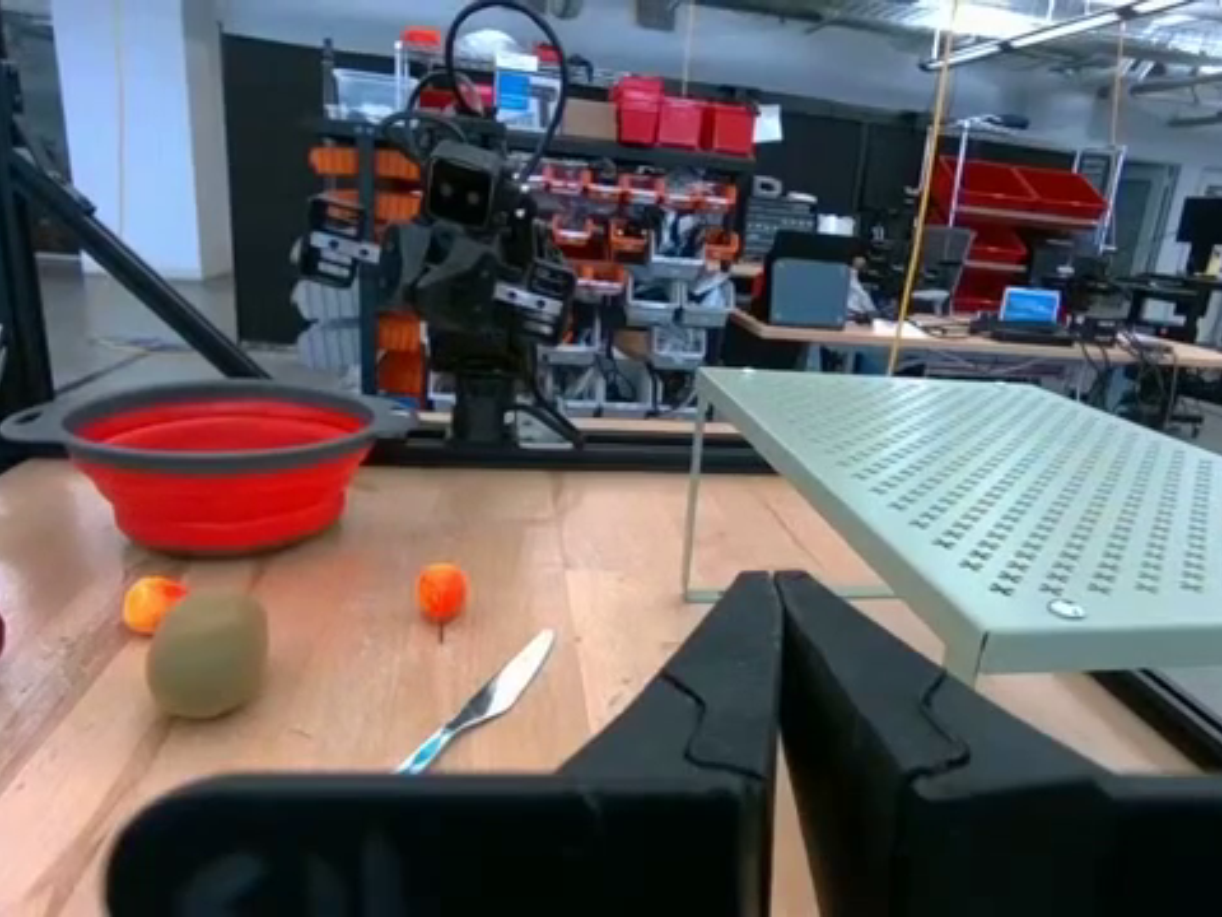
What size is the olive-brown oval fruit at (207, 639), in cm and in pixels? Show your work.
True size ≈ 5.6 cm
Edges: (207, 594), (207, 717)
Apparent size = 717 - 594 = 123 px
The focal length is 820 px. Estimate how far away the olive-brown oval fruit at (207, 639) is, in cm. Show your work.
Depth = focal length · true size / apparent size = 820 · 5.6 / 123 = 37.3 cm
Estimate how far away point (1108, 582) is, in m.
0.239
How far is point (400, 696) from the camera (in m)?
0.405
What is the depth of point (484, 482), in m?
0.712
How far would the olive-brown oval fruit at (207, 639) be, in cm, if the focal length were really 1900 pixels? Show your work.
Depth = focal length · true size / apparent size = 1900 · 5.6 / 123 = 86.5 cm
